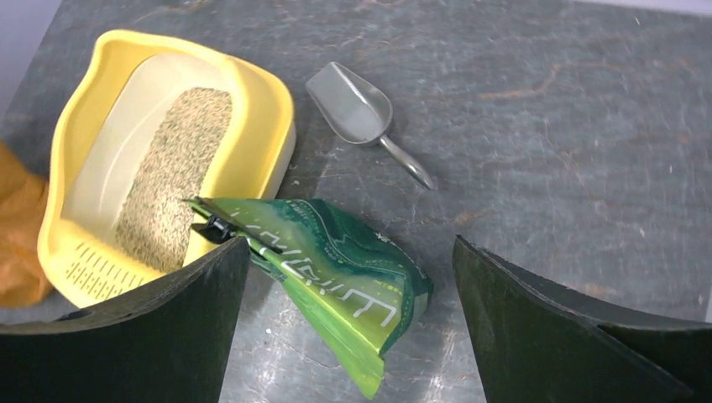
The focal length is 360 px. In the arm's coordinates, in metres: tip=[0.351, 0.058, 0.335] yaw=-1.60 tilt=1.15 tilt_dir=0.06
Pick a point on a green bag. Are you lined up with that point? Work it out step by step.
Green bag: at (357, 285)
Spot straight below the gripper: (392, 271)
Gap right in the image ≈ -0.025 m
Gap up in the image ≈ -0.012 m
Image right, in the arm's axes = (cos(yaw), sin(yaw)) = (cos(-1.60), sin(-1.60)) = (-0.029, -1.000)
Image up, in the arm's axes = (-sin(yaw), cos(yaw)) = (1.000, -0.029)
Move = gap right × image right + gap up × image up = -0.025 × (-0.029, -1.000) + (-0.012) × (1.000, -0.029) = (-0.011, 0.025) m
Target = tip + move = (0.351, 0.058) + (-0.011, 0.025) = (0.340, 0.083) m
Length of the move = √((-0.011)² + 0.025²) = 0.027 m
Lined up (within 0.02 m)? 0.027 ≥ 0.02, so no
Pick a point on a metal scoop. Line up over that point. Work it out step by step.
Metal scoop: at (354, 107)
Spot straight below the gripper: (392, 271)
Gap right in the image ≈ -0.059 m
Gap up in the image ≈ 0.241 m
Image right, in the arm's axes = (cos(yaw), sin(yaw)) = (cos(-1.60), sin(-1.60)) = (-0.029, -1.000)
Image up, in the arm's axes = (-sin(yaw), cos(yaw)) = (1.000, -0.029)
Move = gap right × image right + gap up × image up = -0.059 × (-0.029, -1.000) + 0.241 × (1.000, -0.029) = (0.243, 0.052) m
Target = tip + move = (0.351, 0.058) + (0.243, 0.052) = (0.594, 0.110) m
Length of the move = √(0.243² + 0.052²) = 0.249 m
Lined up already (within 0.02 m)? 0.249 ≥ 0.02, so no
